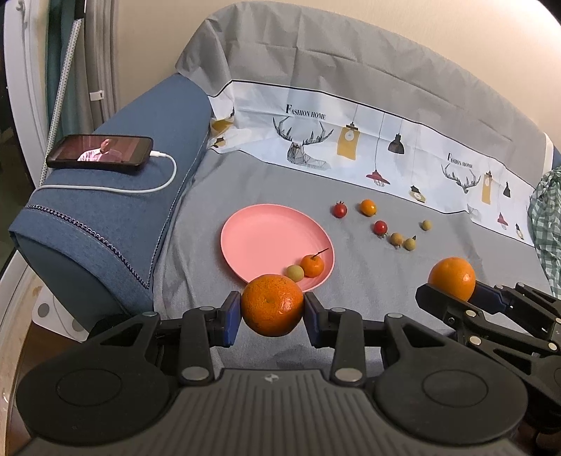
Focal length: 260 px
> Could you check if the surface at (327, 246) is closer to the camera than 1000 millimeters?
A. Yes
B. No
A
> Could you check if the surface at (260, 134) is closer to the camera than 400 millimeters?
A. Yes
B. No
B
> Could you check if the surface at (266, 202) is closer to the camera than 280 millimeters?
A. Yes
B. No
B
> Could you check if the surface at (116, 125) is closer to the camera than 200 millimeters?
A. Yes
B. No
B
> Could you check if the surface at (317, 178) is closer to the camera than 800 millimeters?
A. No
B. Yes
B
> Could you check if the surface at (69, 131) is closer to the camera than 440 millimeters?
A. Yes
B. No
B
